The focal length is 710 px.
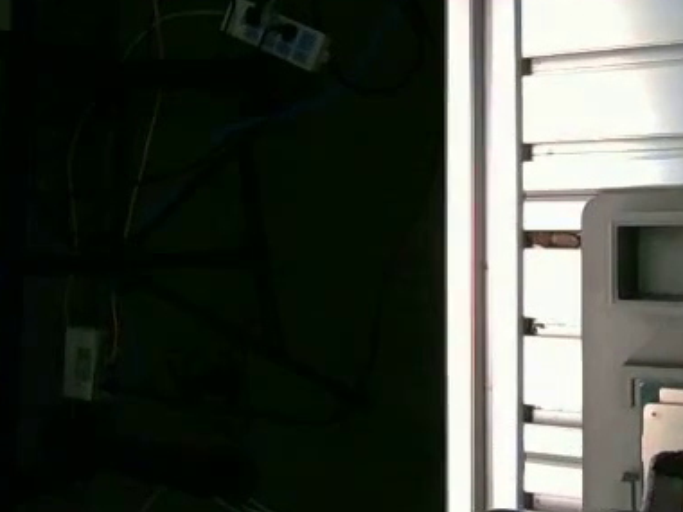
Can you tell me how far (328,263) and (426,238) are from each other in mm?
191

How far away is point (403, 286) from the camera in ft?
3.824

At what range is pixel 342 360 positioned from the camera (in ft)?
4.034

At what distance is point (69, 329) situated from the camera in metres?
1.575

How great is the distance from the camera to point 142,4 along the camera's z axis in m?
1.454

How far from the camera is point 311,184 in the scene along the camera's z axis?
49.28 inches

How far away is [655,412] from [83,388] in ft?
4.775

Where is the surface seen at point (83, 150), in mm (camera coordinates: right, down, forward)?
(-546, -227, 1558)

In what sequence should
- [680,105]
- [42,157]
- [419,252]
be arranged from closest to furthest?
[680,105] < [419,252] < [42,157]

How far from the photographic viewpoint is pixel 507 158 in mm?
295

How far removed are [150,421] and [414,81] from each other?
0.850m

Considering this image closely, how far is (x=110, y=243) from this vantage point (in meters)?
1.521

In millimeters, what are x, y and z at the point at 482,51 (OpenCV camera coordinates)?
(60, -88, 298)

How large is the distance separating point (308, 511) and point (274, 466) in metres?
0.100

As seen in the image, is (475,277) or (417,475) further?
(417,475)

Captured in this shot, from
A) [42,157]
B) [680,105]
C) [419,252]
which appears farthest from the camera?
[42,157]

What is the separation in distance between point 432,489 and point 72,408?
0.824m

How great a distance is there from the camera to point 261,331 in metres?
1.319

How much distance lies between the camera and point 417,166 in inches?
45.07

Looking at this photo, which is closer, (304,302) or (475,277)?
(475,277)

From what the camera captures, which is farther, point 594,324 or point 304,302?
point 304,302

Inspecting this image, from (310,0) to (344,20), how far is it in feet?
0.276

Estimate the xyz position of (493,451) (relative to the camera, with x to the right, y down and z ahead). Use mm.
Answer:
(65, 84, 305)
